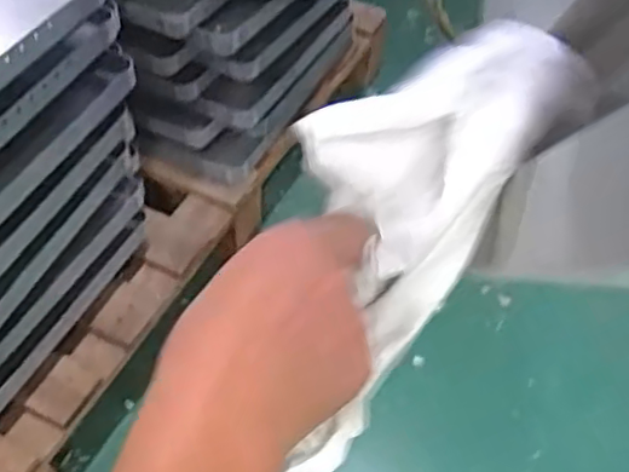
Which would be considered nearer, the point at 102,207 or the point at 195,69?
the point at 102,207

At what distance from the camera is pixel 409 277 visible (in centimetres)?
34.2

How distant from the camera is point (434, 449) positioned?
1012mm

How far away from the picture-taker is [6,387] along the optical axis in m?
0.81

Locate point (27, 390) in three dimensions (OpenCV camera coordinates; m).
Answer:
(-0.333, 0.179, 0.860)

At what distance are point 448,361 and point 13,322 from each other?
1.943 feet

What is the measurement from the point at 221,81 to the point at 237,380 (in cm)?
85.0

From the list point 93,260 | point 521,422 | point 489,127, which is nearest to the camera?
point 489,127

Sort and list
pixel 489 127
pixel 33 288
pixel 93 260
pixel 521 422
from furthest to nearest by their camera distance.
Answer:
pixel 521 422
pixel 93 260
pixel 33 288
pixel 489 127

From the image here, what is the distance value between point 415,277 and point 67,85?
0.55 meters

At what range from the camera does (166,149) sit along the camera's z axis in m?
1.12

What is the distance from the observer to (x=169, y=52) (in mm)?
994

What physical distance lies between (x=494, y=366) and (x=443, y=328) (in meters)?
0.09

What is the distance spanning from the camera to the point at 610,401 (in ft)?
3.40

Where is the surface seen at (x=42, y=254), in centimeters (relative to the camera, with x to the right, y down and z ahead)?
(-29.4, 2.0, 80.2)

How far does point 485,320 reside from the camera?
3.615ft

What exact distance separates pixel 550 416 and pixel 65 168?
2.344 feet

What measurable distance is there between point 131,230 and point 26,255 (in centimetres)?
22.0

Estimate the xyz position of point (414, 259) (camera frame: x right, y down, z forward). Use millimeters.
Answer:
(44, 10, 330)

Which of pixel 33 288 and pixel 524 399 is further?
pixel 524 399

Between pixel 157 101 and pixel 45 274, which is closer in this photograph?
pixel 45 274

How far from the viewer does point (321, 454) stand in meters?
0.32

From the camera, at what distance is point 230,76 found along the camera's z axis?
103.9 centimetres
